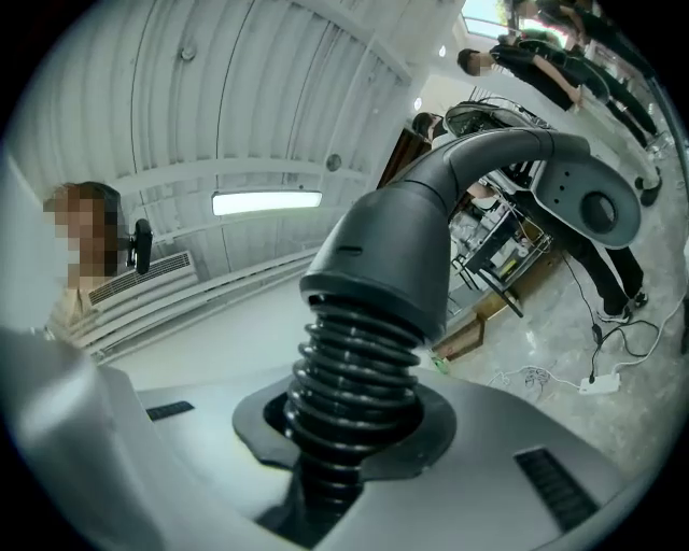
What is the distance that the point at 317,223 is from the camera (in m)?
2.58

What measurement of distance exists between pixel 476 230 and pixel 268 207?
3159mm

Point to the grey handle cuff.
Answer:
(405, 253)

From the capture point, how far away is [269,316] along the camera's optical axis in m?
2.01

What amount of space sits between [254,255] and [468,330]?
3.19 metres

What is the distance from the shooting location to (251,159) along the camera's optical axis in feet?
3.93

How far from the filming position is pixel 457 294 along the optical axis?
10.392ft

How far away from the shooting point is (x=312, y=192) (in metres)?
1.69

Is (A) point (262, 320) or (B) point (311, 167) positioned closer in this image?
(B) point (311, 167)

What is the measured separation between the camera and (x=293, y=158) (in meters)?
1.55

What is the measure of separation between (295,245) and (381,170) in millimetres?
1861

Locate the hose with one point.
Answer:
(350, 393)

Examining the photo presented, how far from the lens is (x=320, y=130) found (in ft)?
4.81

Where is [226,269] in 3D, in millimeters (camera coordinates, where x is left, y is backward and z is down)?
(1633, -1916, -113)

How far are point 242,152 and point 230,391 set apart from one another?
7.758 ft

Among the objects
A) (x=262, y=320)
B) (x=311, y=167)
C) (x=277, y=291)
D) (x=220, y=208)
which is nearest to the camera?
(x=220, y=208)

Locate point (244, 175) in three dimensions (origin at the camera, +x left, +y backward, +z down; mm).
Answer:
(1024, -1320, -1023)

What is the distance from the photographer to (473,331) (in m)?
1.77

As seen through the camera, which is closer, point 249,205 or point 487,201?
point 249,205
